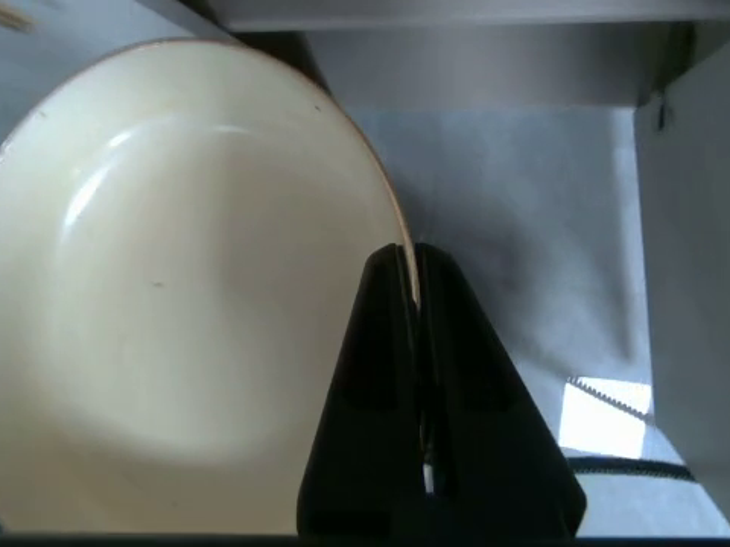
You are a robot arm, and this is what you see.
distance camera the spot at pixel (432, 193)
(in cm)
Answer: Approximately 78.6 cm.
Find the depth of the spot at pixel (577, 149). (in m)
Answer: Approximately 0.727 m.
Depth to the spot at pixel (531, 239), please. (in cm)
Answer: Approximately 75.5 cm.
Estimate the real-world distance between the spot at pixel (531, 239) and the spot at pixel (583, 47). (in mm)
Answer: Approximately 290 mm.
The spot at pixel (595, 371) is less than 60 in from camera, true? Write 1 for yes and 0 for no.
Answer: 1
